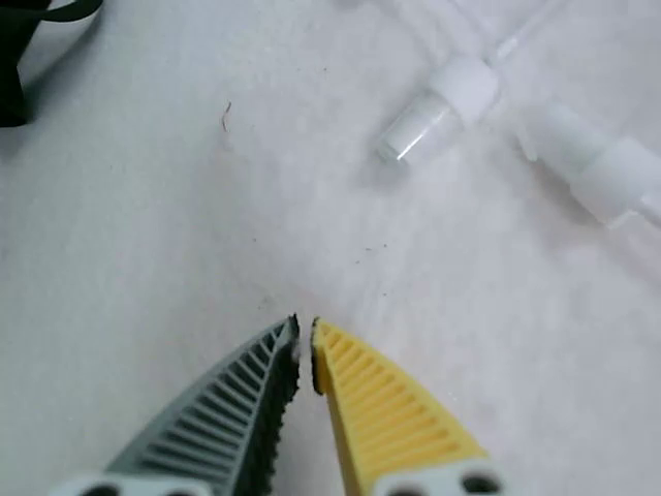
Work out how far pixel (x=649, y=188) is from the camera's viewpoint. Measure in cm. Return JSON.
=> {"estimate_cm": 13.2}
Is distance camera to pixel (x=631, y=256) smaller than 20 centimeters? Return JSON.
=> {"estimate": true}
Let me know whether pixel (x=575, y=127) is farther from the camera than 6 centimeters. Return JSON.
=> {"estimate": true}
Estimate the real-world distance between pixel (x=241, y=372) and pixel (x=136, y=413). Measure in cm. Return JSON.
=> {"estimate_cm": 8.9}
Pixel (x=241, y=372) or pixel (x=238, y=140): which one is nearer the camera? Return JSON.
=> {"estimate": "pixel (x=241, y=372)"}
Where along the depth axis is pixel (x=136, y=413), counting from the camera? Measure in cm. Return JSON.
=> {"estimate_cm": 17.3}
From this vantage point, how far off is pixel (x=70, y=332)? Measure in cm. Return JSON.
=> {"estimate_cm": 19.1}
